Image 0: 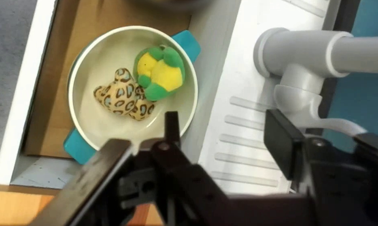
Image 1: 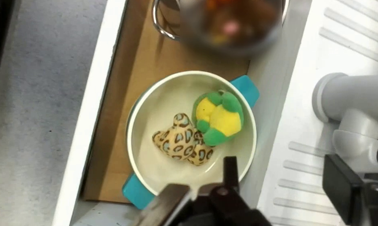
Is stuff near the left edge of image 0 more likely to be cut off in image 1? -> no
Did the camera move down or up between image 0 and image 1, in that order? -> up
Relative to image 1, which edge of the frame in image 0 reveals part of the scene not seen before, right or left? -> right
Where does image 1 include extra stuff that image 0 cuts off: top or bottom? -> top
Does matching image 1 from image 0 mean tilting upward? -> yes
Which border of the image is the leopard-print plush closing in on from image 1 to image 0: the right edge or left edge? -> left edge
